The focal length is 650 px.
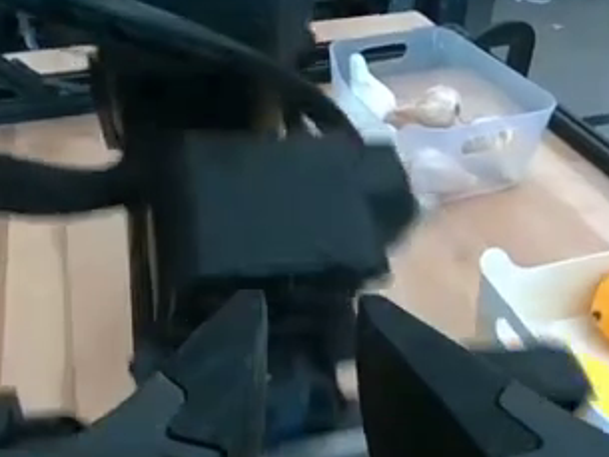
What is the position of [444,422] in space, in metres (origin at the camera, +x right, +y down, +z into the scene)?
(0.015, 0.021, 0.072)

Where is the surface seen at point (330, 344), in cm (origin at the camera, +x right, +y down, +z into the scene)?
(0.6, 2.9, 16.4)

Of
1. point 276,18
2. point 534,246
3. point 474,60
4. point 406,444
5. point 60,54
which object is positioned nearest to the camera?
point 406,444

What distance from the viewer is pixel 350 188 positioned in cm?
14.6

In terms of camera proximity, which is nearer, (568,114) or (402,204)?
(402,204)

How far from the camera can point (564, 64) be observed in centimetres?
282.5

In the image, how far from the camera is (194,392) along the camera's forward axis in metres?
0.069

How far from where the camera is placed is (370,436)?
0.097 m

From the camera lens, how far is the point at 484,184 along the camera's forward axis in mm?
584

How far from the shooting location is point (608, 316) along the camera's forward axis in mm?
432

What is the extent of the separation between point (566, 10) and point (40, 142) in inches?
130.18

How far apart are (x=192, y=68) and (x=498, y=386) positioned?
12.9cm

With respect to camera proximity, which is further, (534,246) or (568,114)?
(568,114)

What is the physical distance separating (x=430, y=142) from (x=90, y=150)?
32.7 cm

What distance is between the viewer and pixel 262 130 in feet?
0.639

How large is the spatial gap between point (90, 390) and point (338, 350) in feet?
0.955

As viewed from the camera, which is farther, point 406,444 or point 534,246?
point 534,246

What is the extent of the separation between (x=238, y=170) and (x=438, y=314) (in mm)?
356

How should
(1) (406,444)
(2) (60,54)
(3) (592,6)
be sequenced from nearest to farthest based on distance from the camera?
1. (1) (406,444)
2. (2) (60,54)
3. (3) (592,6)

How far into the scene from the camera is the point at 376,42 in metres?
0.673

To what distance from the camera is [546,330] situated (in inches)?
17.80

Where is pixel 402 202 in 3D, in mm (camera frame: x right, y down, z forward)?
(22, -6, 151)

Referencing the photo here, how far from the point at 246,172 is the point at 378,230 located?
0.032m
